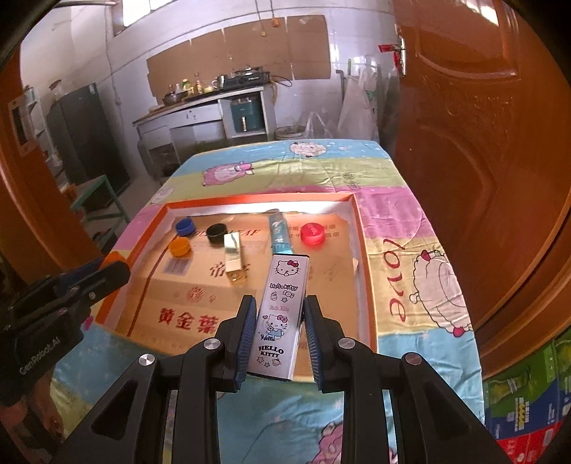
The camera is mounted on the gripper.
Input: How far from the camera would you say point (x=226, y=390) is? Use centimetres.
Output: Roughly 6.6 cm from the viewpoint.
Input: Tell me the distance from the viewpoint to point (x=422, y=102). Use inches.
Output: I'd say 21.3 in.
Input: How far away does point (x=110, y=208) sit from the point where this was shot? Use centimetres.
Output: Its depth is about 184.2 cm.
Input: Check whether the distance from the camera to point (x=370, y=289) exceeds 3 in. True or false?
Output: True.
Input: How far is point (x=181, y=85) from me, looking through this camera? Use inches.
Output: 62.4 in from the camera.
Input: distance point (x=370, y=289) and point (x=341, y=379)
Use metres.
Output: That's roughly 0.131 m.
